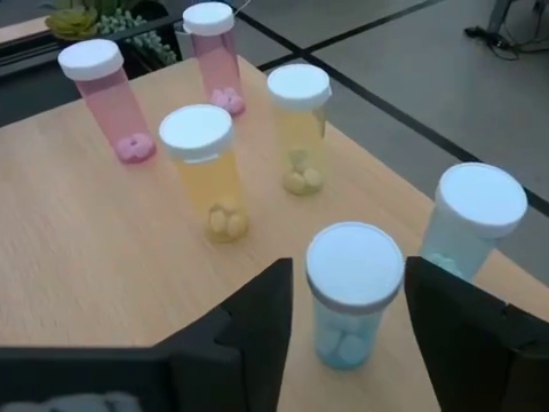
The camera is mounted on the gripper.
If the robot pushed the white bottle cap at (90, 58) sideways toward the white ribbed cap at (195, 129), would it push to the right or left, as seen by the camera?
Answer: right
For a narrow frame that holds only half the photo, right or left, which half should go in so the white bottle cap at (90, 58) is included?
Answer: left
